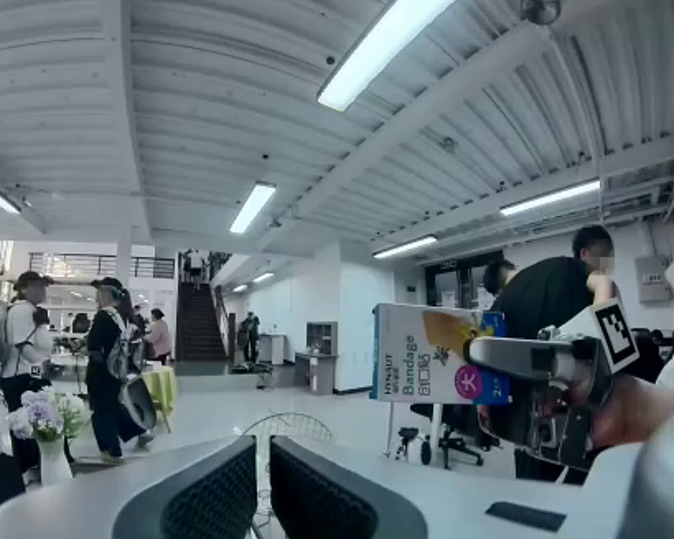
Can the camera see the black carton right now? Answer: no
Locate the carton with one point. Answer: (429, 355)
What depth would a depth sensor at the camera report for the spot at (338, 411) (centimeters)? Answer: 318
